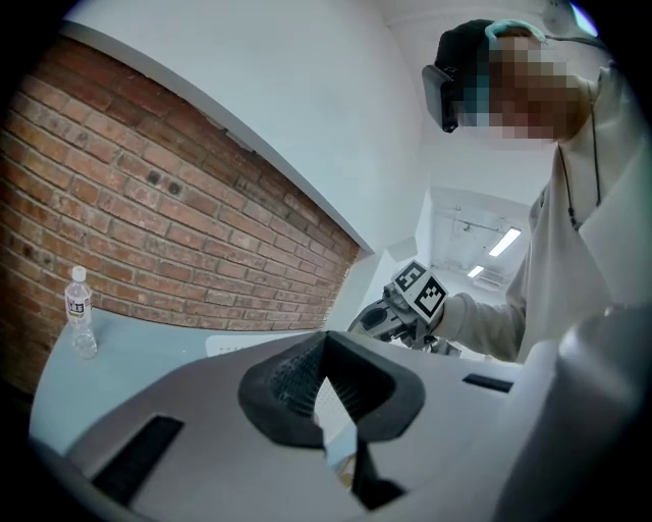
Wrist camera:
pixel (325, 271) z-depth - 94.8 centimetres.
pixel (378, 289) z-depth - 116.9 centimetres.
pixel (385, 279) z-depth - 123.7 centimetres.
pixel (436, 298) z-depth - 21.5 centimetres.
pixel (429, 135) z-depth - 115.4 centimetres.
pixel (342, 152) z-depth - 56.6 centimetres.
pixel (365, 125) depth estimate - 60.9 centimetres.
